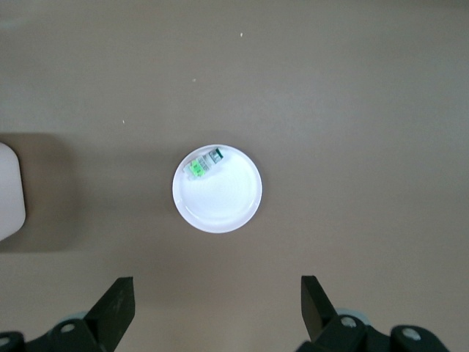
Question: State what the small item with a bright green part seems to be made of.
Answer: Clear and green plastic

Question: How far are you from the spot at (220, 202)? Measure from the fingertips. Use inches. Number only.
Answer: 17.4

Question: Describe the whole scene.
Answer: A round white plate sits on a plain grey-brown surface, with a small clear and green item near its upper left edge. Part of a white object with rounded corners shows at the left edge, and two black gripper fingers reach in from the bottom corners.

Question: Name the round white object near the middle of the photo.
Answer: A plate or shallow dish

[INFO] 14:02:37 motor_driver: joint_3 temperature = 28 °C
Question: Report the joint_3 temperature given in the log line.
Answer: 28 °C

